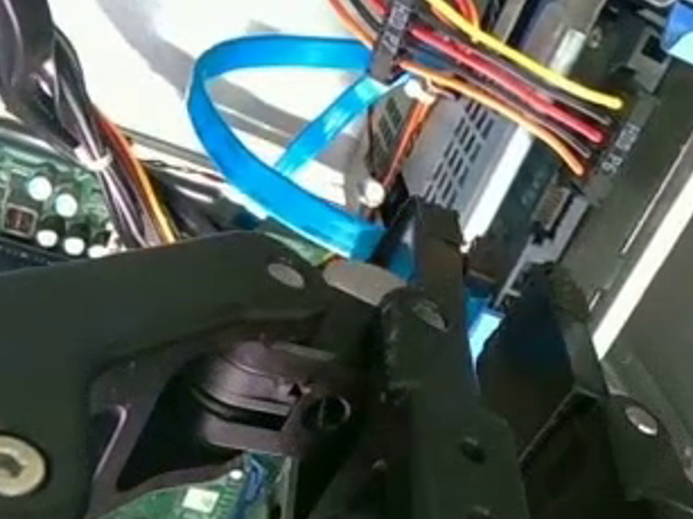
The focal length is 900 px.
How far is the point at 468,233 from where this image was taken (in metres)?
0.200

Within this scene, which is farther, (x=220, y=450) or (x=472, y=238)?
(x=472, y=238)

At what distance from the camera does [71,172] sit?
0.320 metres

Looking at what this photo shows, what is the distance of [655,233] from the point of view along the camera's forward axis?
0.642 feet

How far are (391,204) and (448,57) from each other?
0.089 metres

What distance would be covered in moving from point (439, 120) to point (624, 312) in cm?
7.9

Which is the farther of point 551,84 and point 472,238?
point 472,238

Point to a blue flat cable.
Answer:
(224, 145)

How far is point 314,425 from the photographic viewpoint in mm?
110

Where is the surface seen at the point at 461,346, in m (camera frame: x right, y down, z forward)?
(0.014, 0.011, 0.111)

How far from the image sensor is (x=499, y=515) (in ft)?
0.263

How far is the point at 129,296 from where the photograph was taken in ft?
0.310

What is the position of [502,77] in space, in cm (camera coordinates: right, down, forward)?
(3.1, -3.5, 17.7)

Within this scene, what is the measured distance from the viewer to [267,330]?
0.104m

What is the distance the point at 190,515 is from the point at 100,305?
328mm

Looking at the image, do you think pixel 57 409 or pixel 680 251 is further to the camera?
pixel 680 251

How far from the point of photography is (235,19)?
321mm

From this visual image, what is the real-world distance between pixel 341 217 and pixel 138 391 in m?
0.075
